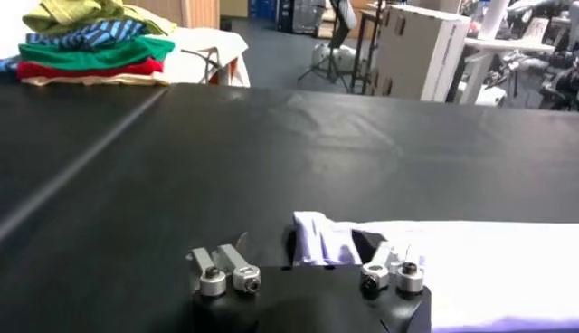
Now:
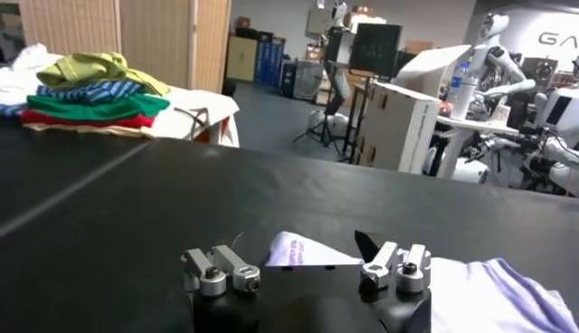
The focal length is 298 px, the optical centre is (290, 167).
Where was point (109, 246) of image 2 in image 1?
[155, 210]
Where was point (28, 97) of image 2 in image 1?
[20, 47]
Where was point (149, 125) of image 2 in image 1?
[161, 70]
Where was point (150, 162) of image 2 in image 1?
[173, 111]
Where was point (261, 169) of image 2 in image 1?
[295, 110]
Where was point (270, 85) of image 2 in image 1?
[267, 20]
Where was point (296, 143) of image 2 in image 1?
[301, 82]
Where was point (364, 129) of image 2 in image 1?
[377, 61]
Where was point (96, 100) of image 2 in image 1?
[97, 45]
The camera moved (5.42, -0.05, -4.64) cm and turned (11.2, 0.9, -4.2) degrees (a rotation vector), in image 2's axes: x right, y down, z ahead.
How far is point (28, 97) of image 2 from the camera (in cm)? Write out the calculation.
In image 1: (20, 47)
Lens distortion: small
Without the rotation = (20, 47) rotated by (-11.2, -0.9, 4.2) degrees = (36, 91)
Disparity in x = 36 - 28 = 8 px, too small to triangulate
Depth: about 55.6 cm
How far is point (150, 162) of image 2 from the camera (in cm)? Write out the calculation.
In image 1: (173, 111)
Lens distortion: small
Without the rotation = (173, 111) rotated by (-11.2, -0.9, 4.2) degrees = (172, 161)
Disparity in x = 172 - 150 = 22 px
Pixels from centre = 172 - 290 = -118 px
Depth = (focal length * move right - pixels from centre * move ahead) / disparity = (298 * 5.42 - (-118) * (-4.64)) / 22 = (1615.16 - 547.52) / 22 = 1067.64 / 22 = 48.5 cm
